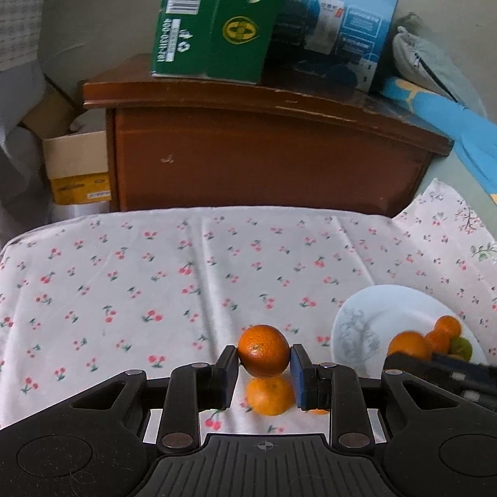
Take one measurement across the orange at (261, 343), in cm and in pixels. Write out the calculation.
Physical size ≈ 2.7 cm
Edge pixels: (257, 325), (270, 376)
Apparent size = √((270 - 257)² + (376 - 325)²) = 53 px
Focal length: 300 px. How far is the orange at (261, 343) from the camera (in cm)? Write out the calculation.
Depth = focal length · physical size / apparent size = 300 · 2.7 / 53 = 15.3 cm
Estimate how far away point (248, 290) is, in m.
0.30
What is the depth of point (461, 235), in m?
0.36
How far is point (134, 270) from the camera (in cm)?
29.1
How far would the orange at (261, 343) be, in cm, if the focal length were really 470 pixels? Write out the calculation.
Depth = focal length · physical size / apparent size = 470 · 2.7 / 53 = 23.9 cm
